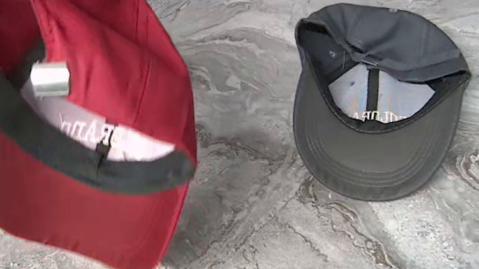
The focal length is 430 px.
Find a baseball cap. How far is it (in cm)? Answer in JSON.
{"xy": [383, 65], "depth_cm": 52.0}
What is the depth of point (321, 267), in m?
0.40
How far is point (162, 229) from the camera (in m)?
0.36
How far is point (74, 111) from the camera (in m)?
0.32
